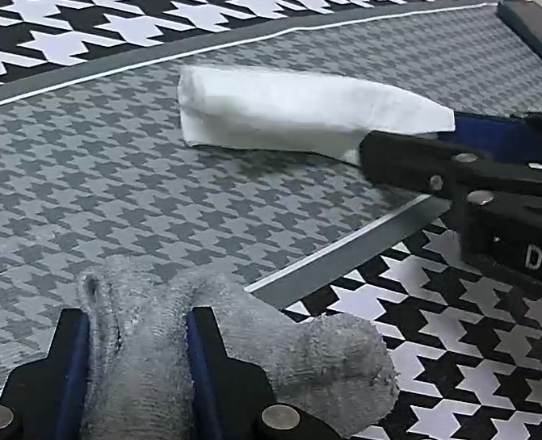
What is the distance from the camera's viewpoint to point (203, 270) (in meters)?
0.143

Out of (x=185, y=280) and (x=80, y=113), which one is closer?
(x=185, y=280)

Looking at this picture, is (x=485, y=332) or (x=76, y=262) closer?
(x=76, y=262)

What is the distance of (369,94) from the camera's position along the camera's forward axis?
182 mm

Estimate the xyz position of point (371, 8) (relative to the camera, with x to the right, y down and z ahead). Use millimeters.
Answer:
(65, -120, 270)

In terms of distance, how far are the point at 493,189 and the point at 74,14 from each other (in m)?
0.183

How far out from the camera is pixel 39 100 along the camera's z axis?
0.531ft

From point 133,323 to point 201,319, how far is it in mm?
18

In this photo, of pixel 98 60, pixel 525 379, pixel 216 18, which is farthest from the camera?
pixel 216 18

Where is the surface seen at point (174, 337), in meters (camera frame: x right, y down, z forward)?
(-0.019, 0.024, 0.099)

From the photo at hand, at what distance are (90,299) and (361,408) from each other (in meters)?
0.068

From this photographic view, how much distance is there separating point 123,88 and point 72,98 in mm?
20

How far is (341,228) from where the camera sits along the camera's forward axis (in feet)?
0.550

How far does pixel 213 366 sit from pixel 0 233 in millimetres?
82

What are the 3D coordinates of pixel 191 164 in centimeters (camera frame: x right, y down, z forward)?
(-2.7, -1.9, 16.4)

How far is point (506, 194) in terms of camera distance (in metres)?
0.124

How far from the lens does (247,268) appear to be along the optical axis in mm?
148

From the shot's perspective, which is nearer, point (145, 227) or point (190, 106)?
point (145, 227)

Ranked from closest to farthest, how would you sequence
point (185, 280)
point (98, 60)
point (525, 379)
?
1. point (185, 280)
2. point (525, 379)
3. point (98, 60)

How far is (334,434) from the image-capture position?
0.077m

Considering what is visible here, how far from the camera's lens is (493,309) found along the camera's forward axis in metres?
0.168

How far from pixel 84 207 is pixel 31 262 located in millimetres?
24

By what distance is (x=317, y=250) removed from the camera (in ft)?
0.523
